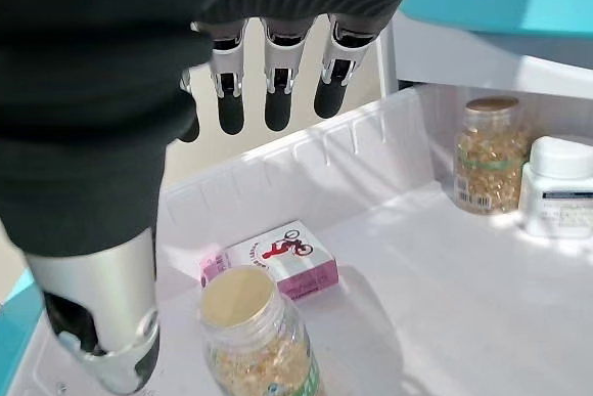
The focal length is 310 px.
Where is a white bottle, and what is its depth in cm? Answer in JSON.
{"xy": [558, 188], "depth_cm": 21.7}
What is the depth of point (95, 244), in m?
0.06
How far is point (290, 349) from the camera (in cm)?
14.7
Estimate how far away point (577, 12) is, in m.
0.16
